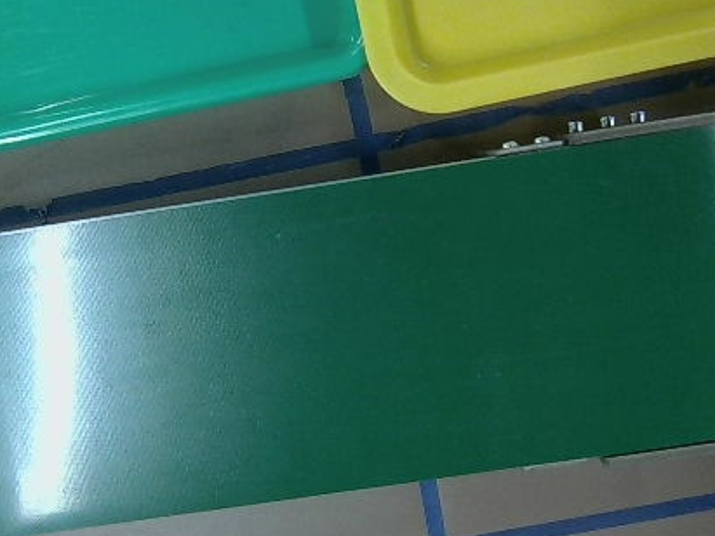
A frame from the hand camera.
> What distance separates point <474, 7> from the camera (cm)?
about 42.5 cm
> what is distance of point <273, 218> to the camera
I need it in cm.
about 37.4 cm
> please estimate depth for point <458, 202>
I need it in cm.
about 37.2 cm
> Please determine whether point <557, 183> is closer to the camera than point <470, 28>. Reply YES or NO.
YES
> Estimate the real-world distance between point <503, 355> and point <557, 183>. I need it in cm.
about 8.4 cm
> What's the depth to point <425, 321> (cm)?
about 38.2 cm
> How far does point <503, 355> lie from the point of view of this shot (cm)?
about 38.4 cm
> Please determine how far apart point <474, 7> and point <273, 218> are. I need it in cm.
about 15.9 cm
